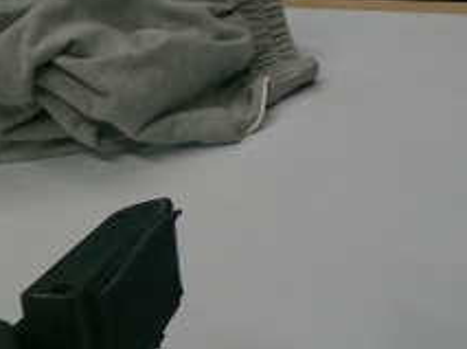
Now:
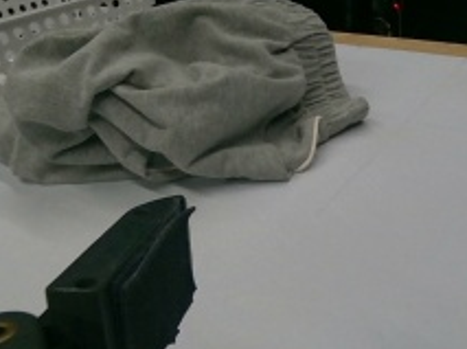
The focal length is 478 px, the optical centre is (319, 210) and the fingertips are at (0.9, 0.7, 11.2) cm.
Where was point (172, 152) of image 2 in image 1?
[118, 120]
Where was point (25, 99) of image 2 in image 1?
out of view
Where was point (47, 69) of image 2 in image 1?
out of view
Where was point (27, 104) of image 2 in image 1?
out of view
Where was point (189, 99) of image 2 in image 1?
[131, 66]
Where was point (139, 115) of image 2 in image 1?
[82, 84]
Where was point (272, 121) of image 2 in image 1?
[222, 85]
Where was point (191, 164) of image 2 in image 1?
[140, 131]
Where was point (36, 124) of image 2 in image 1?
out of view
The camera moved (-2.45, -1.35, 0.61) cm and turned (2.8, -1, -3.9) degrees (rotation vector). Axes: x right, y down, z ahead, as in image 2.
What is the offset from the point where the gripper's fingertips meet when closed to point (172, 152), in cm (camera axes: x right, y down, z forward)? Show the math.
In image 1: (118, 120)
Lens distortion: small
With the camera's turn undone = (118, 120) rotated by (-2.8, 1, 3.9) degrees = (135, 132)
Parallax in x = 135 - 172 = -37 px
Pixels from centre = 135 - 319 = -184 px
Depth = (focal length * move right - pixels from centre * move ahead) / parallax = (478 * (-2.45) - (-184) * 0.61) / (-37) = (-1171.1 - (-112.24)) / (-37) = -1058.86 / (-37) = 28.6 cm
Right of the camera = (x - centre x) * depth / focal length = (172 - 319) * 28.6 / 478 = -8.8 cm
Down from the camera = (y - centre y) * depth / focal length = (152 - 210) * 28.6 / 478 = -3.5 cm
Offset = (right, down, depth) - fingertips = (-8.8, -3.5, 28.6) - (0.9, 0.7, 11.2) = (-9.7, -4.2, 17.4) cm
Between the fingers? no
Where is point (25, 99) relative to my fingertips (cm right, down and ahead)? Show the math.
In image 1: out of view, so can't triangulate
Depth ~ 28.0 cm
Right of the camera ~ -17.4 cm
Down from the camera ~ -6.5 cm
Offset = (right, down, depth) - fingertips = (-17.4, -6.5, 28.0) - (0.9, 0.7, 11.2) = (-18.3, -7.2, 16.8) cm
Between the fingers? no
